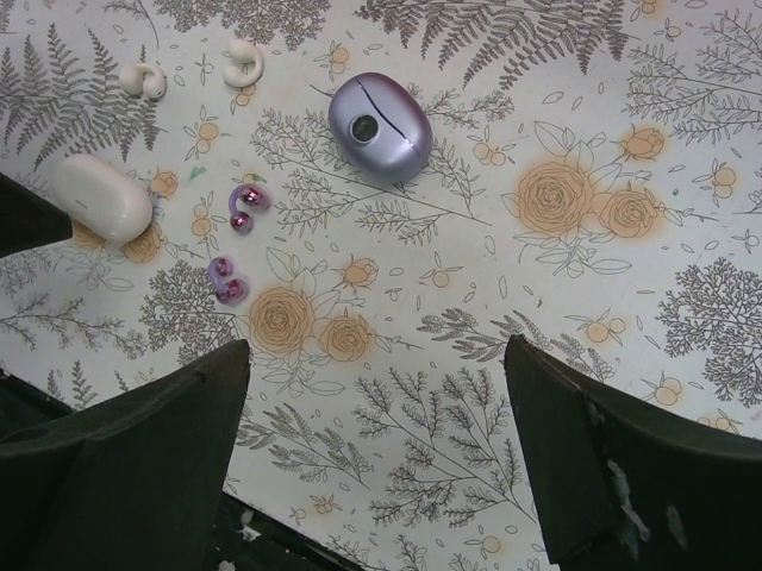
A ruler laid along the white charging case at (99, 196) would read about 7 centimetres.
